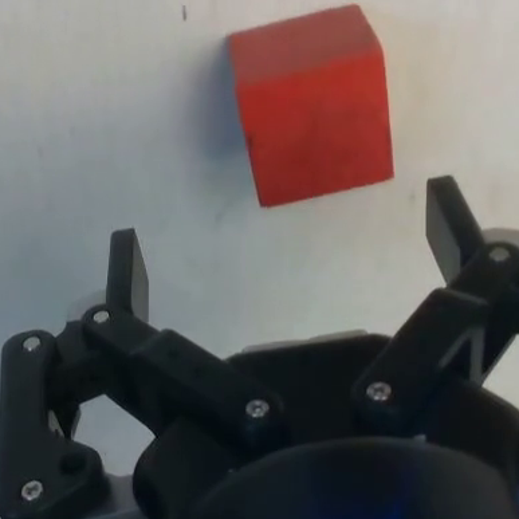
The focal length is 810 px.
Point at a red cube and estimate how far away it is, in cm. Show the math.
Location: (310, 103)
Opposite edges: (240, 121), (387, 88)
Apparent size = √((387 - 240)² + (121 - 88)²) = 151 px
Actual size ≈ 5.0 cm
Distance = focal length · actual size / apparent size = 810 · 5.0 / 151 = 26.8 cm
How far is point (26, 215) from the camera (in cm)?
36.0
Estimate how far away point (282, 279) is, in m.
0.385
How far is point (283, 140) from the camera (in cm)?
28.7
